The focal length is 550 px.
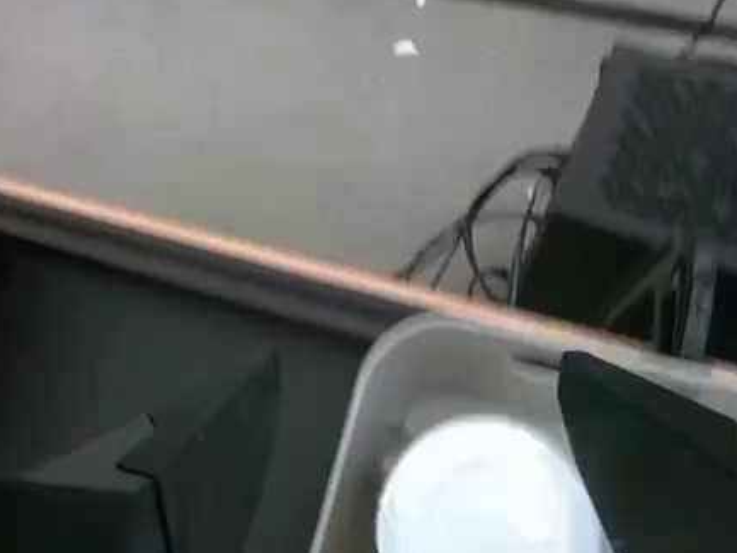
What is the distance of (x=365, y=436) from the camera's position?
0.492 ft

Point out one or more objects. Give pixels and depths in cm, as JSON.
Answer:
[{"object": "jar cap", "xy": [482, 501], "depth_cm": 11.6}]

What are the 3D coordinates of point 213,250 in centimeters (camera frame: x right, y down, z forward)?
(-6.9, -1.1, 24.5)

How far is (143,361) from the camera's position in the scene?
248 millimetres

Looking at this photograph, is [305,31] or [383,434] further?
[305,31]

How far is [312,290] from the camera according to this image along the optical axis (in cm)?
23.6

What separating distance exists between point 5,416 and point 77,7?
5.490 ft

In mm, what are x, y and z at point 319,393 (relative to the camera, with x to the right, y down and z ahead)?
(-21, 50, 236)

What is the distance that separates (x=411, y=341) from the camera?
0.156m

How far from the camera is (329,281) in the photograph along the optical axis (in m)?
0.236

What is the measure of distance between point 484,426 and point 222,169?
1.266 meters

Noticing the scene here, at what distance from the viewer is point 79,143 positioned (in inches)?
53.59

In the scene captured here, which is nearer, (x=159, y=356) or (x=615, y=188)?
(x=159, y=356)

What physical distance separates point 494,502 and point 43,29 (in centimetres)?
183.9

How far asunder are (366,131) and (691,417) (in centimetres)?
127.3

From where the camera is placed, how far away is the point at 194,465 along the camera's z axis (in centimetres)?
6.6

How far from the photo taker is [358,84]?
1.349m

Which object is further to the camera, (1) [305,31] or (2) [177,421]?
(1) [305,31]
